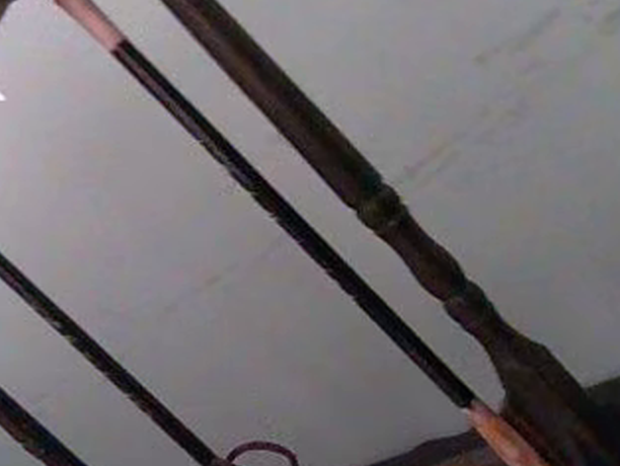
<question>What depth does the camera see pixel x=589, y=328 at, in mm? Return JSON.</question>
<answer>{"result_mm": 441}</answer>
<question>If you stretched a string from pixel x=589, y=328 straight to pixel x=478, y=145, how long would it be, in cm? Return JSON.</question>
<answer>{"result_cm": 12.3}</answer>
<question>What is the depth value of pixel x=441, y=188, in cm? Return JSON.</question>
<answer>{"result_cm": 42.2}</answer>
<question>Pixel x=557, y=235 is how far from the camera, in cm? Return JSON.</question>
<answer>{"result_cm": 41.6}</answer>
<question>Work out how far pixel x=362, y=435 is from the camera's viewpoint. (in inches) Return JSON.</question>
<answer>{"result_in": 21.8}</answer>
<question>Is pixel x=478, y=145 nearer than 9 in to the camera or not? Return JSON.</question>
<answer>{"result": false}</answer>
